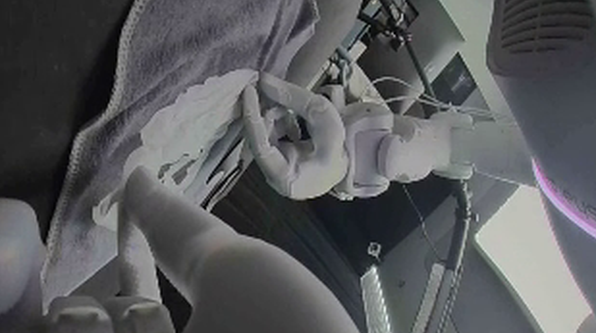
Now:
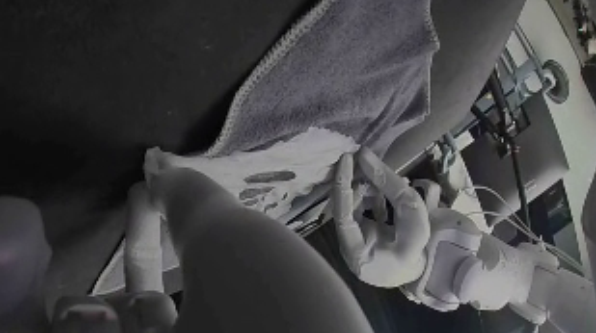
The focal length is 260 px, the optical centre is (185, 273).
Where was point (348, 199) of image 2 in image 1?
[261, 128]
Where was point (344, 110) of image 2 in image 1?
[235, 28]
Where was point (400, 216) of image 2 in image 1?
[313, 124]
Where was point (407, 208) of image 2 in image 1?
[318, 114]
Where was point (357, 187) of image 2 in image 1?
[266, 114]
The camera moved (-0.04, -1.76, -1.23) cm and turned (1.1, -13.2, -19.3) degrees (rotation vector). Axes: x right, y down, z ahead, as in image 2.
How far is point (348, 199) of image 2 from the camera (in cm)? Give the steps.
Same point in image 1: (261, 128)
Lens distortion: too large to triangulate
Estimated depth ≈ 23.8 cm
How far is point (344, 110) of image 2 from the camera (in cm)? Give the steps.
Same point in image 1: (235, 28)
Lens distortion: too large to triangulate
Estimated depth ≈ 13.2 cm
